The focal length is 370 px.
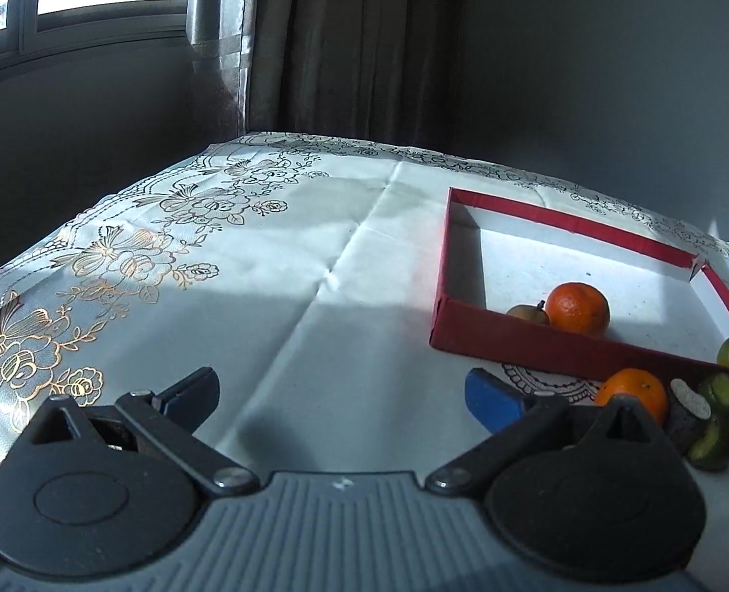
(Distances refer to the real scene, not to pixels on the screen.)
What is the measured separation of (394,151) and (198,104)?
1.337ft

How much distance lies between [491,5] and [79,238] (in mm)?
1330

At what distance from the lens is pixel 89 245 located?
0.25 meters

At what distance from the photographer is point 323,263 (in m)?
0.27

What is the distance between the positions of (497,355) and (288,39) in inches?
27.22

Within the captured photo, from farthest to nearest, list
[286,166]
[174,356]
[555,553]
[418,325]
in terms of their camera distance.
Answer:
[286,166], [418,325], [174,356], [555,553]

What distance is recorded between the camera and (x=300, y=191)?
37.5 cm

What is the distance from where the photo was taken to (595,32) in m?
0.79

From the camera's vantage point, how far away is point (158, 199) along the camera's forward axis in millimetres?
335

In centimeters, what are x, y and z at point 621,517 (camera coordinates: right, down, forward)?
(4.3, 3.7, 4.3)

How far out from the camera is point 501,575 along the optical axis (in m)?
0.04

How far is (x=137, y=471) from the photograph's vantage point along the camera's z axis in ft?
0.18

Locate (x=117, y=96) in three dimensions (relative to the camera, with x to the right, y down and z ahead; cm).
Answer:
(-47.1, -38.1, 52.4)

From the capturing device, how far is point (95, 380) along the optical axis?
0.15 meters

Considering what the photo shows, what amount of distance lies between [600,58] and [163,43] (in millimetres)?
1220

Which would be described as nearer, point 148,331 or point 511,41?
point 148,331

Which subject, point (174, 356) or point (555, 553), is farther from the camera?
point (174, 356)

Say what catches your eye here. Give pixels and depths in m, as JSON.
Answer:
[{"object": "small brown fruit", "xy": [527, 313], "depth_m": 0.196}, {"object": "floral tablecloth", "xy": [202, 263], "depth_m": 0.250}, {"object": "shallow red tray", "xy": [543, 349], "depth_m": 0.187}]
